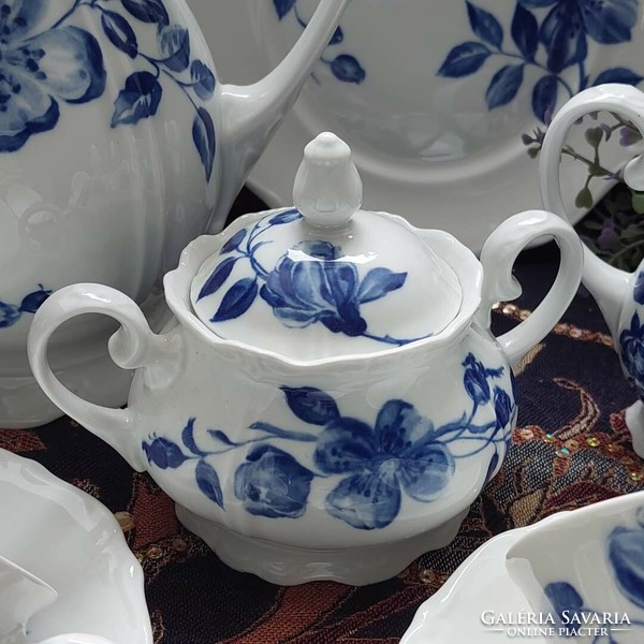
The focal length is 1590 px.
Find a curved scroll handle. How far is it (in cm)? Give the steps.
Location: (552, 183)
Endpoints: (588, 90), (614, 335)
Apparent span = √((614 − 588)² + (335 − 90)²) = 246 px
Physical span ≈ 7.6 cm
Depth = focal length × physical span ÷ apparent span = 1590 × 7.6 ÷ 246 = 49.1 cm
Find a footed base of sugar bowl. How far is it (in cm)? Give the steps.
Location: (317, 559)
Endpoints: (181, 523), (452, 540)
Apparent span = √((452 − 181)² + (540 − 523)²) = 272 px
Physical span ≈ 7.8 cm
Depth = focal length × physical span ÷ apparent span = 1590 × 7.8 ÷ 272 = 45.6 cm
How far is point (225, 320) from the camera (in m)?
0.436
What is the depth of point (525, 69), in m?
0.603
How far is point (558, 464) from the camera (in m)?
0.505
